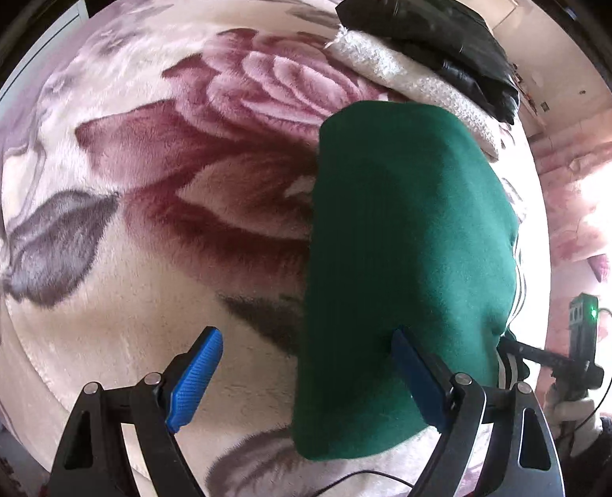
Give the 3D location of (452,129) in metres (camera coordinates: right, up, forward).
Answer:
(0.107, 0.089, 0.139)

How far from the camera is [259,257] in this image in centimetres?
18.5

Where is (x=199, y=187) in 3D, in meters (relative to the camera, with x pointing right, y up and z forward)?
(-0.085, 0.050, 0.179)

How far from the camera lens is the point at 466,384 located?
0.197ft

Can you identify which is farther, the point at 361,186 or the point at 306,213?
the point at 306,213

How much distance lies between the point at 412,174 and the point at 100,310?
244 mm

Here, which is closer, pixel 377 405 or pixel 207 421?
pixel 377 405

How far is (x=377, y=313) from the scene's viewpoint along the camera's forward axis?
116mm

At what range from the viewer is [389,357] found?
0.106m

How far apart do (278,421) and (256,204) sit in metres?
0.182

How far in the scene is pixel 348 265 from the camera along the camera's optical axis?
13.0cm

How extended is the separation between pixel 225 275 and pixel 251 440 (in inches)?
5.63

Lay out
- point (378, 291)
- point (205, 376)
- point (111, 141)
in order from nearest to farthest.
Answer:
1. point (205, 376)
2. point (378, 291)
3. point (111, 141)

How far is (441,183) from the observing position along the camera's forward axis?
12.9cm

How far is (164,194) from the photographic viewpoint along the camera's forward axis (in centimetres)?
16.9

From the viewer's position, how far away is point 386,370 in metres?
0.105

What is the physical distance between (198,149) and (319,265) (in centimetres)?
14.6

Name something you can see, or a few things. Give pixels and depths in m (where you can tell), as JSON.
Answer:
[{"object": "thin cable", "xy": [371, 472]}, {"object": "black jacket", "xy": [440, 36]}, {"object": "folded dark green garment", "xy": [401, 250], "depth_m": 0.120}, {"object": "floral plush blanket", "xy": [165, 190], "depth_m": 0.169}]
